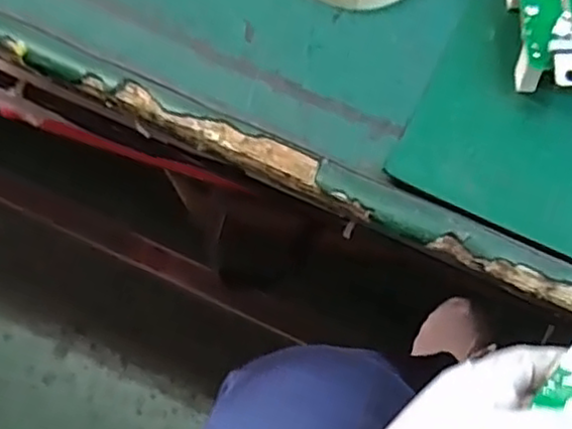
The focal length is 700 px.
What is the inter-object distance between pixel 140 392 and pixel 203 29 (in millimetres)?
731

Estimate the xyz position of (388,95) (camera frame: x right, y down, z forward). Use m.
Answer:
(0.056, -0.062, 0.373)

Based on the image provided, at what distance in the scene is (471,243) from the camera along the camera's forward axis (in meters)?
0.337

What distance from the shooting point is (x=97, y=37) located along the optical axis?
399 millimetres

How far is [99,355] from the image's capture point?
1.034 metres

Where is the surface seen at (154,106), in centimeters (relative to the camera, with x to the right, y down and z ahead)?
(-6.5, -5.4, 38.7)

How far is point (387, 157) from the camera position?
355mm

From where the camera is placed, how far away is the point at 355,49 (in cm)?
38.7

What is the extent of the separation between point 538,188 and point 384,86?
0.097 m

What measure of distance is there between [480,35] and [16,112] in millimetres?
469

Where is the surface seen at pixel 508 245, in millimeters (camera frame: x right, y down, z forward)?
(110, 15, 333)

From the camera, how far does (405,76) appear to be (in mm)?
376

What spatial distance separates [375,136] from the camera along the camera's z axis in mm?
363

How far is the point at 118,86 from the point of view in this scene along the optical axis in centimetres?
39.1

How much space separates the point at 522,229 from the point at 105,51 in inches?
9.20

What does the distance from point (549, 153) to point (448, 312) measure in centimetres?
47.3

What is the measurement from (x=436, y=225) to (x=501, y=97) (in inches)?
3.22

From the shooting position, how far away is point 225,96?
0.383m
